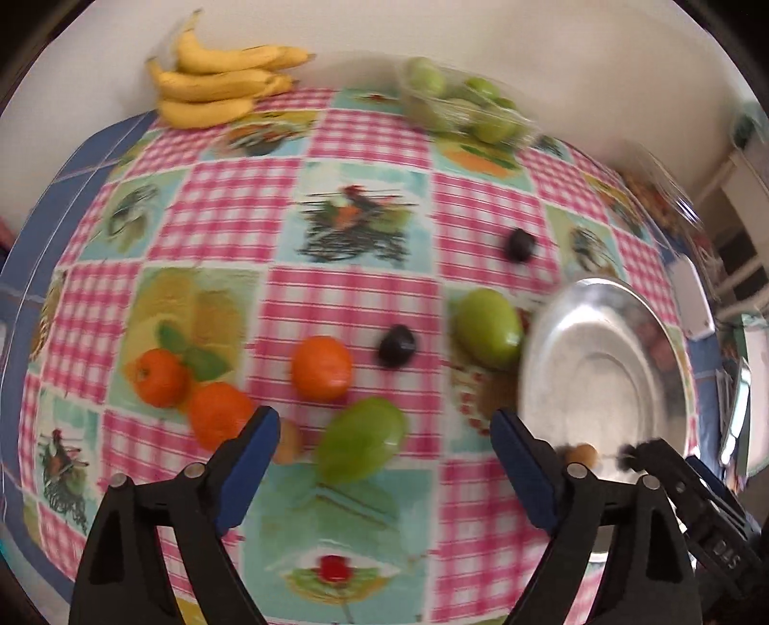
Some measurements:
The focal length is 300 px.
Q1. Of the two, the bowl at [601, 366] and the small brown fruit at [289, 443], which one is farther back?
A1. The bowl.

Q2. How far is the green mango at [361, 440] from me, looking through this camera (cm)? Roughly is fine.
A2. 14 centimeters.

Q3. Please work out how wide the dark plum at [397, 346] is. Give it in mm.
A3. 22 millimeters.

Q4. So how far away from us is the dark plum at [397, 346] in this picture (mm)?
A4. 167 millimeters.

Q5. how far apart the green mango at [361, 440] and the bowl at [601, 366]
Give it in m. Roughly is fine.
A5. 0.21 meters.

